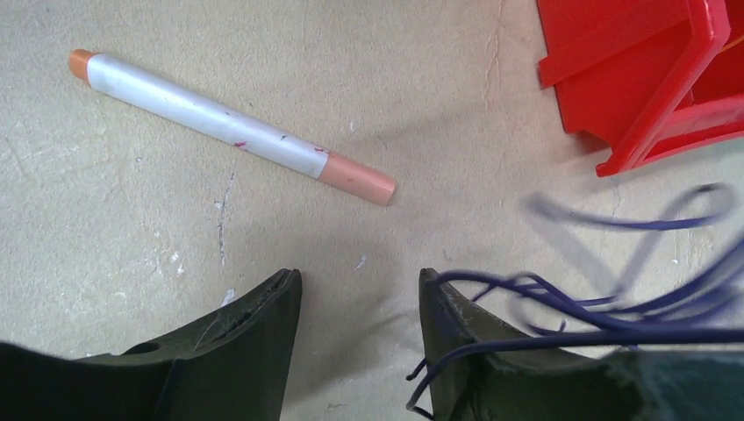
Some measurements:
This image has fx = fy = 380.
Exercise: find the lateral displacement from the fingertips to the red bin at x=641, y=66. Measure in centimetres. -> From here, 11.2 centimetres right.
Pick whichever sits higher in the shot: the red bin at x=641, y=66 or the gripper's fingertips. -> The red bin at x=641, y=66 is higher in the shot.
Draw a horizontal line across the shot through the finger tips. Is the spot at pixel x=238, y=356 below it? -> Yes.
